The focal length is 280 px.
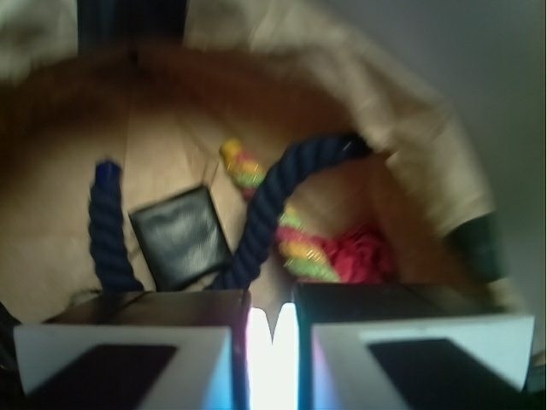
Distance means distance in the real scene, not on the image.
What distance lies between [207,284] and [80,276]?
6.5 centimetres

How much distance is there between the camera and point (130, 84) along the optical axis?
163mm

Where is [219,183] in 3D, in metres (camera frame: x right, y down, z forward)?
(-0.024, -0.015, 0.166)

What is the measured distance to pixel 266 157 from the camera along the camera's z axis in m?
0.162

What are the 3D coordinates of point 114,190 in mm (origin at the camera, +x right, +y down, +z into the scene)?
(-75, -10, 143)

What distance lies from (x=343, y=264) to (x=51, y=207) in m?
0.152

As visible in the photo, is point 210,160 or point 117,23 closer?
point 117,23

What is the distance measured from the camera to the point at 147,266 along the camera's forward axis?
131 millimetres

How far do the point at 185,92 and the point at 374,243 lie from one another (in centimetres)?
13.3

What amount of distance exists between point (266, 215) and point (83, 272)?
97mm

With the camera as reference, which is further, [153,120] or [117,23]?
[153,120]

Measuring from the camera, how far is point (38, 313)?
131 millimetres

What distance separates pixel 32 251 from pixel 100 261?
0.133 feet

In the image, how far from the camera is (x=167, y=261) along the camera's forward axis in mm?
130

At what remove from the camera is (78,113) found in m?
0.153

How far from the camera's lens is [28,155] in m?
0.143

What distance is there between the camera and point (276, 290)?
0.514 ft

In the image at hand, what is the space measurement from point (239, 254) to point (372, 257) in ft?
0.212

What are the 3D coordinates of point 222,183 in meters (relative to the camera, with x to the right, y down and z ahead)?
(-0.022, -0.015, 0.166)

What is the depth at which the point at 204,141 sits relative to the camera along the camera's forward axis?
0.554ft
